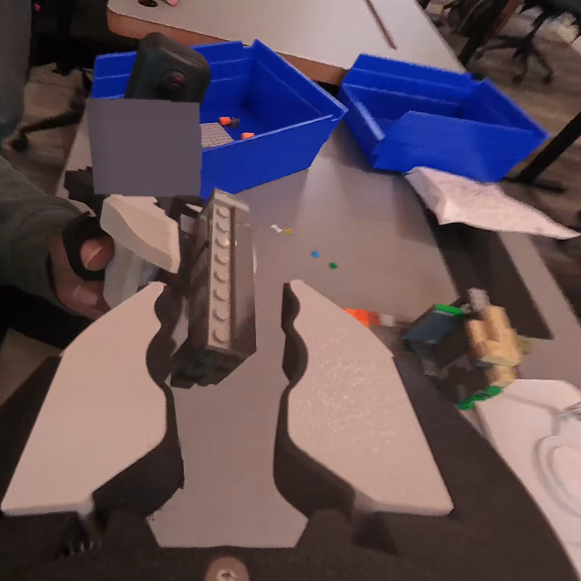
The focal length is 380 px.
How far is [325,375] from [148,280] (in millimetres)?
116

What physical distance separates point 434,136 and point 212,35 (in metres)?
0.422

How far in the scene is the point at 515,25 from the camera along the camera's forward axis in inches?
178.00

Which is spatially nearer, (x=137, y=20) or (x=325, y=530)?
(x=325, y=530)

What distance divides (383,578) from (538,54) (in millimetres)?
4679

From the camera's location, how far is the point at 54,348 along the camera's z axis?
0.339m

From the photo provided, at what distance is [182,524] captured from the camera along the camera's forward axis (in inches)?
11.60

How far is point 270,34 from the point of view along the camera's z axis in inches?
30.56

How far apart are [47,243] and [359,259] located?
1.344ft

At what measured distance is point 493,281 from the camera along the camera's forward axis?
0.640 meters

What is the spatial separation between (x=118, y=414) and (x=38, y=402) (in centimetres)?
1.8

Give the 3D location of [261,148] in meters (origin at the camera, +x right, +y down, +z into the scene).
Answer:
(-0.042, -0.181, 0.507)

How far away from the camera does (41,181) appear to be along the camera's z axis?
1.358 meters

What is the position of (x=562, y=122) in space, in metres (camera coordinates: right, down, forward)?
(2.024, -1.264, 3.426)

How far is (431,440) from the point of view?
7.6cm

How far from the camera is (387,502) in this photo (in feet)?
0.211

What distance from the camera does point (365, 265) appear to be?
56.4 centimetres

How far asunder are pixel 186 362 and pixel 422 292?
1.620ft

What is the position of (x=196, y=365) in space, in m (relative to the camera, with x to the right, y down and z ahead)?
(-0.033, 0.026, 0.126)
